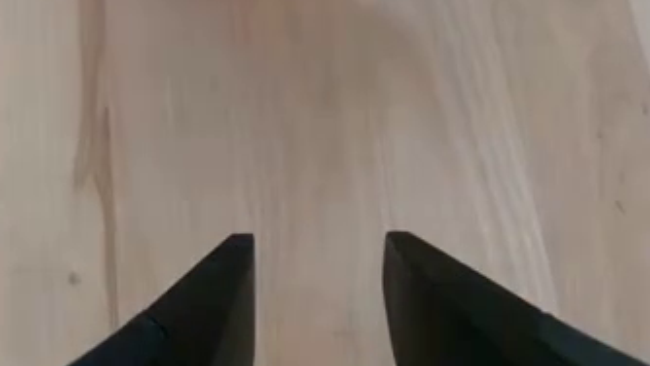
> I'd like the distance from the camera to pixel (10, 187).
209 millimeters
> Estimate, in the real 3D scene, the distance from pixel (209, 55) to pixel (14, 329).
114 millimeters
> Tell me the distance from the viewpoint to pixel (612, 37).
223 millimeters
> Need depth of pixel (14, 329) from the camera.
199 millimeters
